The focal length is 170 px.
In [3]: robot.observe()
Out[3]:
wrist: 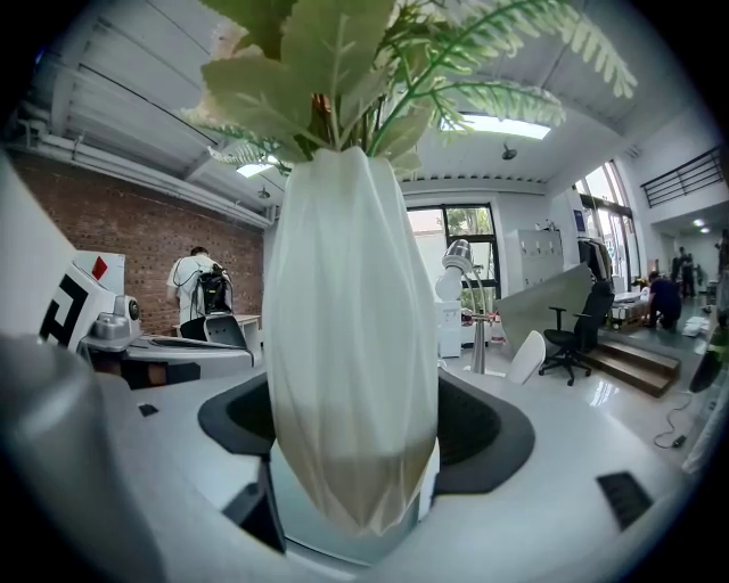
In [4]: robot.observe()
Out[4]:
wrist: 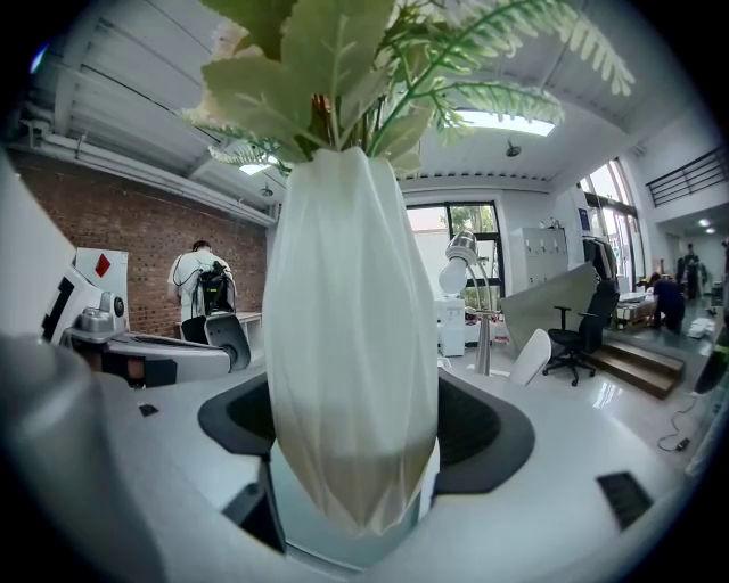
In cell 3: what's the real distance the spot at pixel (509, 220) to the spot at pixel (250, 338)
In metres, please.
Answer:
4.81 m.
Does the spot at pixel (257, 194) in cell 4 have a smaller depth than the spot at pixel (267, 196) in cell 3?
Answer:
Nope.
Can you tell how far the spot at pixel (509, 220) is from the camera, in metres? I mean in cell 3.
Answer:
2.33 m.
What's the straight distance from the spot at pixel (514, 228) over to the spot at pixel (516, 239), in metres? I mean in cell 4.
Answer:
0.39 m.
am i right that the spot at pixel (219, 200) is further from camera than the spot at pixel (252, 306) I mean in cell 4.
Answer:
Nope.
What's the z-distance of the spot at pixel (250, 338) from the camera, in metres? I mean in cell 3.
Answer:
2.44 m.
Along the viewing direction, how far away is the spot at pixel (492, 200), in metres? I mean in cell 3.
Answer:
2.48 m.
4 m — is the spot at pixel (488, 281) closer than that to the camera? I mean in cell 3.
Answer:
Yep.
